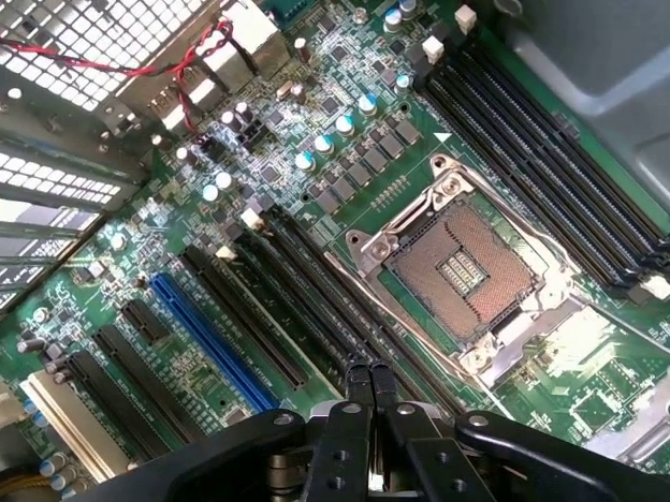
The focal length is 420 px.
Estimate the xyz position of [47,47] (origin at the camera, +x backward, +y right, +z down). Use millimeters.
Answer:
(-147, -100, -71)

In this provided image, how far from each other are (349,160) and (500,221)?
80 millimetres

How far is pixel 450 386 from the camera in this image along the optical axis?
0.668 feet

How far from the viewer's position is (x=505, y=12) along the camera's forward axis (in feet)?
0.629

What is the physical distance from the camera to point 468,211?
0.668ft

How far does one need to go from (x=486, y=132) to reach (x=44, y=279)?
0.241 m

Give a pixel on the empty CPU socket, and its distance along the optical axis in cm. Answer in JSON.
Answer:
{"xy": [462, 269], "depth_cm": 20.4}

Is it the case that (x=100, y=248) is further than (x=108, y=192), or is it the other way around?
(x=100, y=248)

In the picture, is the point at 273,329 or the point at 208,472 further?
the point at 273,329

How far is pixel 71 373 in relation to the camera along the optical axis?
21.2 cm

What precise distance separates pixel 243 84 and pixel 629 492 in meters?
0.215

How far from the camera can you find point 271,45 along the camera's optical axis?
193 millimetres

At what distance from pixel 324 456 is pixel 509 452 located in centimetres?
4.1

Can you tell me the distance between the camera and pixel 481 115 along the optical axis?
0.203 meters

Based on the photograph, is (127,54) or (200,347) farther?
(200,347)

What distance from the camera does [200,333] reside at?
206 millimetres

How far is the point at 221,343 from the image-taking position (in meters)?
0.208

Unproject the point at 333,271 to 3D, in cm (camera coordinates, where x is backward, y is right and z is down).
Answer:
(-20.5, -0.1, 1.0)
